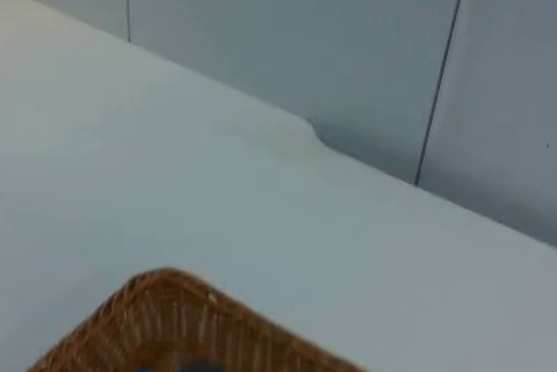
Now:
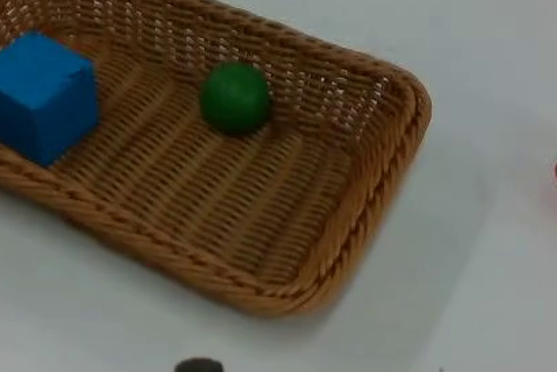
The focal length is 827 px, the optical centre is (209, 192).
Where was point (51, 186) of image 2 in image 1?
out of view
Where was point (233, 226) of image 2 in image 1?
out of view
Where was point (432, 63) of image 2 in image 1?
out of view
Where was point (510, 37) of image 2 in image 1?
out of view
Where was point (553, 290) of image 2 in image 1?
out of view
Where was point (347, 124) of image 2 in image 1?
out of view
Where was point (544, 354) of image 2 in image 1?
out of view
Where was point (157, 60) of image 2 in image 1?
out of view
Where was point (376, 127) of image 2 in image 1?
out of view
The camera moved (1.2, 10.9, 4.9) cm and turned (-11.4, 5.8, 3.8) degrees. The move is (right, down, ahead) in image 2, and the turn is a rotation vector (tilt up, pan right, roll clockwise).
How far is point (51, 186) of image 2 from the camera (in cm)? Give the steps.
Same point in image 1: out of view, so can't triangulate
Estimated depth ≈ 43.2 cm
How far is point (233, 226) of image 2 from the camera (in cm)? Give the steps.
Same point in image 1: out of view, so can't triangulate
Estimated depth ≈ 47.7 cm
